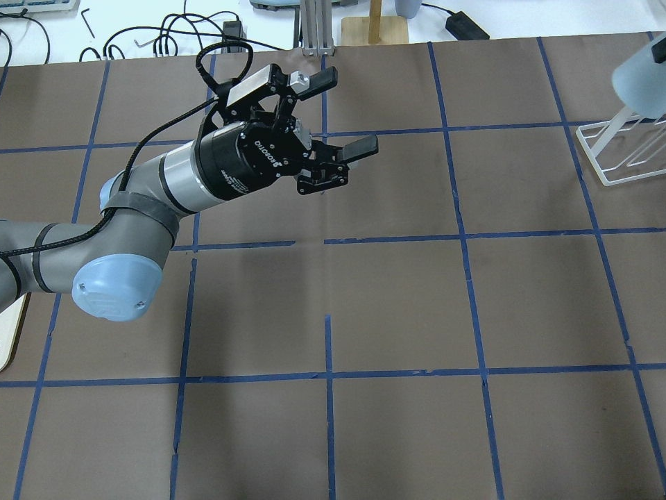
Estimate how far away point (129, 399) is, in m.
0.79
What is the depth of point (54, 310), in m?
0.86
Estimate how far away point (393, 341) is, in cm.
80.4
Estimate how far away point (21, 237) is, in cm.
49.0
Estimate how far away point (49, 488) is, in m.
0.74
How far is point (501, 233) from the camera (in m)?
0.87
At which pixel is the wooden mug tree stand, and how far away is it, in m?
(376, 28), 1.148 m
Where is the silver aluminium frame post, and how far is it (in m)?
(317, 15), 0.970 m
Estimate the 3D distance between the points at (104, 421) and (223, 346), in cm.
21.8
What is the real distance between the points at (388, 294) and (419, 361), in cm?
12.3
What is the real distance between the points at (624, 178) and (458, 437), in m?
0.57
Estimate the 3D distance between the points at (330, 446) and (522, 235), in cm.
49.2
